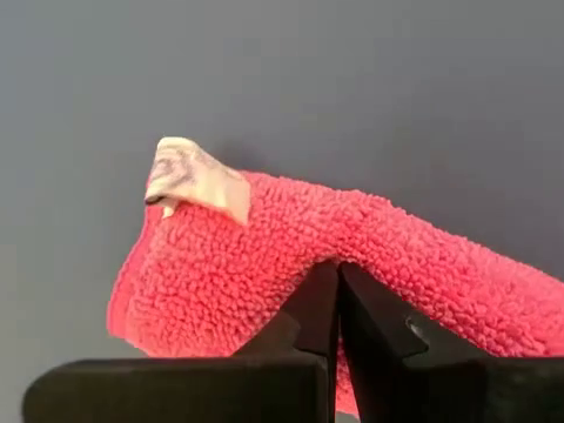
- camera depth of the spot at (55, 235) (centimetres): 14
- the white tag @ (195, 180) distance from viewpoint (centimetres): 10
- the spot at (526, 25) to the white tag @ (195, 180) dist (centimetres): 10
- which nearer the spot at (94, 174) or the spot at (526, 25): spot at (526, 25)
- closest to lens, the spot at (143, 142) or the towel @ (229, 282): towel @ (229, 282)
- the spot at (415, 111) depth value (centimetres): 11
